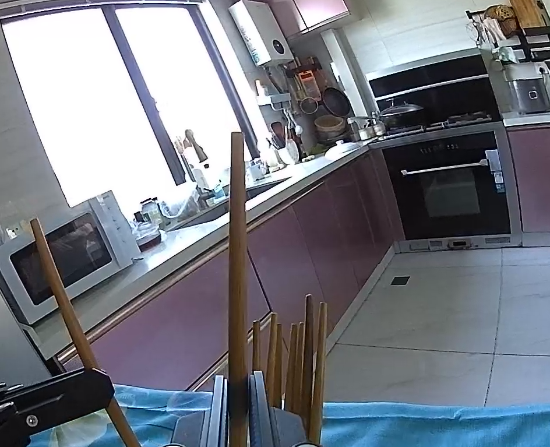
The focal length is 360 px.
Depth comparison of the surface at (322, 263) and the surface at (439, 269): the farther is the surface at (439, 269).
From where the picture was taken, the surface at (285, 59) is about 2.49 meters away.
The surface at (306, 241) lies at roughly 1.56 meters from the camera.
